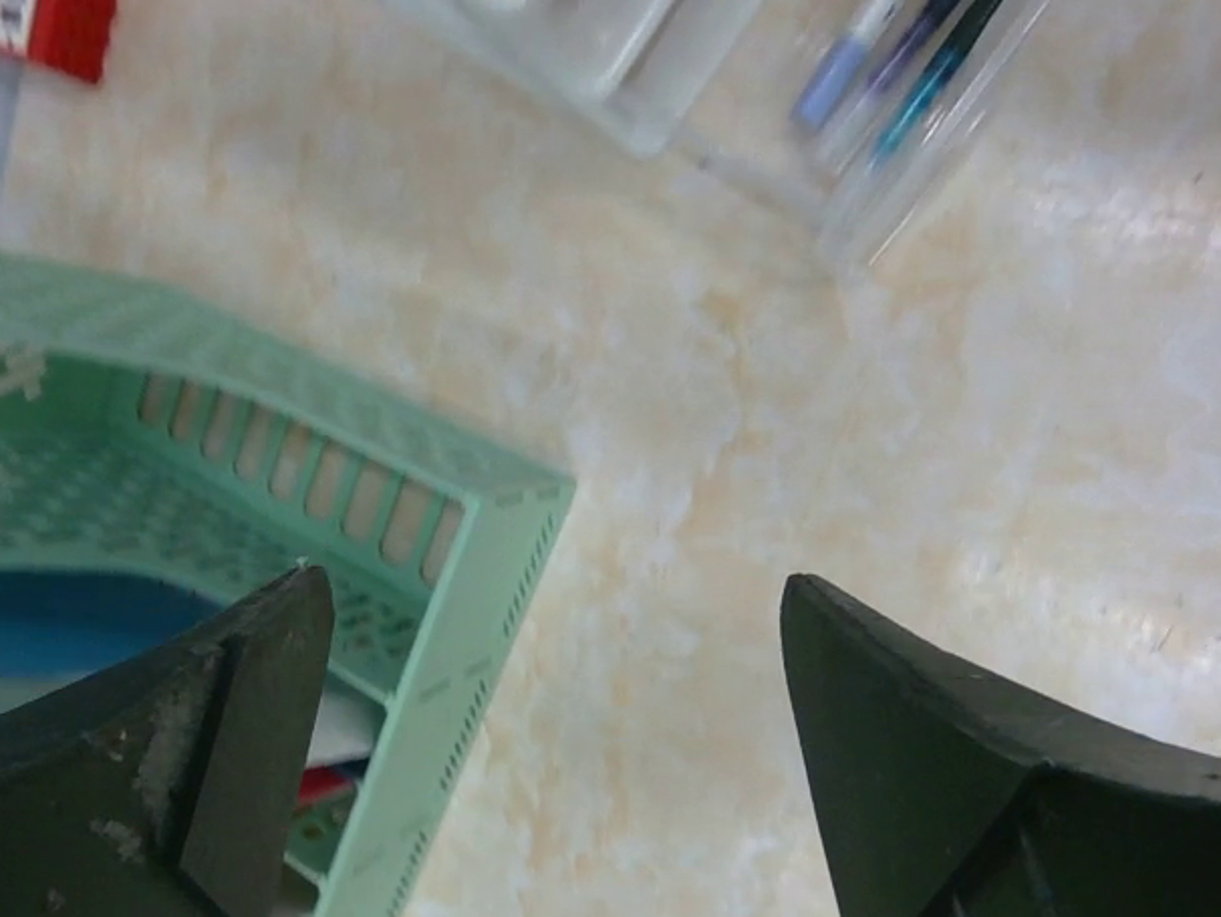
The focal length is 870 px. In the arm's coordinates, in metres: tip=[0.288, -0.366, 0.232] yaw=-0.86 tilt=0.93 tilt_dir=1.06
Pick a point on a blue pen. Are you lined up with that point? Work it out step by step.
Blue pen: pixel (952, 55)
Where the gripper would land, going straight down: (769, 528)
Error right in the image ≈ 0.064 m
Error up in the image ≈ 0.165 m
Image right, in the arm's axes = (cos(yaw), sin(yaw)) = (cos(-0.86), sin(-0.86)) = (0.652, -0.758)
Image up, in the arm's axes = (-sin(yaw), cos(yaw)) = (0.758, 0.652)
Move = error right × image right + error up × image up = 0.064 × (0.652, -0.758) + 0.165 × (0.758, 0.652) = (0.167, 0.059) m
Target = tip + move = (0.288, -0.366) + (0.167, 0.059) = (0.455, -0.307) m
Distance to move = √(0.167² + 0.059²) = 0.177 m
Lined up (within 0.02 m)? 0.177 ≥ 0.02, so no
